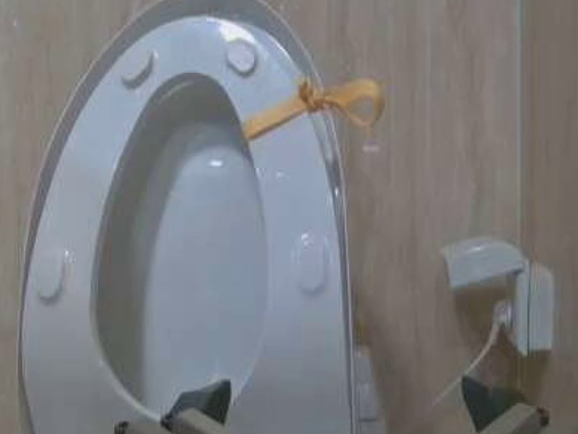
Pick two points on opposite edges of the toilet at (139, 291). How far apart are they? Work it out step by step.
Actual span ≈ 37.0 cm
Edges: (23, 296), (348, 283)
Span in the image = √((348 - 23)² + (296 - 283)²) = 325 px
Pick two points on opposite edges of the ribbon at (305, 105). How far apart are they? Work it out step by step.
Actual span ≈ 14.3 cm
Edges: (260, 111), (384, 97)
Span in the image = √((384 - 260)² + (111 - 97)²) = 125 px
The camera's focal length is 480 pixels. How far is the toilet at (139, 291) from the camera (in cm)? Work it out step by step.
Distance from the camera = focal length · actual span / span in the image = 480 · 37.0 / 325 = 54.6 cm
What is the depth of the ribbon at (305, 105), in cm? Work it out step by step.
Distance from the camera = focal length · actual span / span in the image = 480 · 14.3 / 125 = 54.9 cm
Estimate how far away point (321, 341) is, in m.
0.501
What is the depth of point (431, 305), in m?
0.858
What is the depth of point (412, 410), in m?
0.860
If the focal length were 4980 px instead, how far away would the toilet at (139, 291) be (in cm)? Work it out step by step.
Distance from the camera = focal length · actual span / span in the image = 4980 · 37.0 / 325 = 567.0 cm
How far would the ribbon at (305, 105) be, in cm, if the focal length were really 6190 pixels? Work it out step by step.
Distance from the camera = focal length · actual span / span in the image = 6190 · 14.3 / 125 = 708.1 cm
